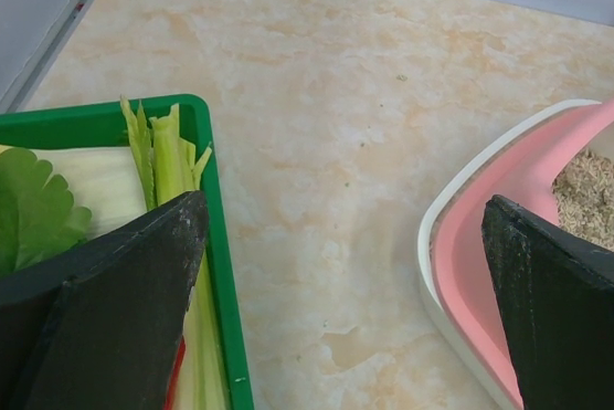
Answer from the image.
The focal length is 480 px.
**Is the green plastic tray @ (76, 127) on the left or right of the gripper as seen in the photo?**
My answer: left.

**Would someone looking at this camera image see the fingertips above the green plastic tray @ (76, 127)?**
No.

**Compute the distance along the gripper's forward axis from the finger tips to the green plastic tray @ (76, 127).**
About 17.0 centimetres along the axis.

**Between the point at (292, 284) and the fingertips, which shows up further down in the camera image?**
In the camera image, the point at (292, 284) appears further down.

